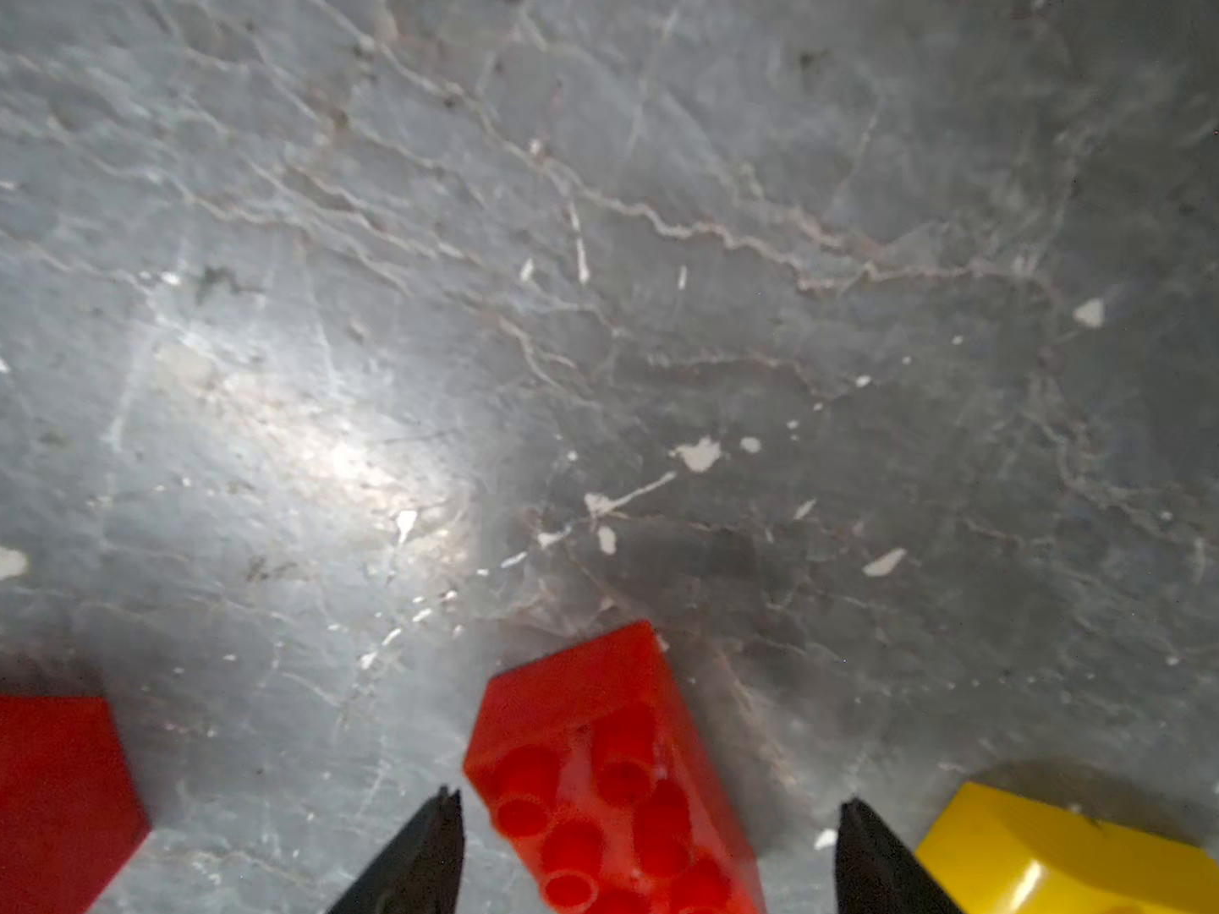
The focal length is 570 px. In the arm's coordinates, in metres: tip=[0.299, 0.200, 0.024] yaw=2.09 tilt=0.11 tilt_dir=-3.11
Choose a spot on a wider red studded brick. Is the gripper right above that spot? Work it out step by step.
Wider red studded brick: at (619, 811)
Where the gripper would land: (659, 827)
Error right in the picture ≈ -0.006 m
Error up in the picture ≈ 0.007 m
Picture right, in the arm's axes = (cos(yaw), sin(yaw)) = (cos(2.09), sin(2.09)) = (-0.496, 0.868)
Picture up, in the arm's axes = (-sin(yaw), cos(yaw)) = (-0.868, -0.496)
Move = error right × picture right + error up × picture up = -0.006 × (-0.496, 0.868) + 0.007 × (-0.868, -0.496) = (-0.003, -0.009) m
Target = tip + move = (0.299, 0.200) + (-0.003, -0.009) = (0.296, 0.191) m
Length of the move = √((-0.003)² + (-0.009)²) = 0.009 m
Lined up (within 0.02 m)? 0.009 < 0.02, so yes
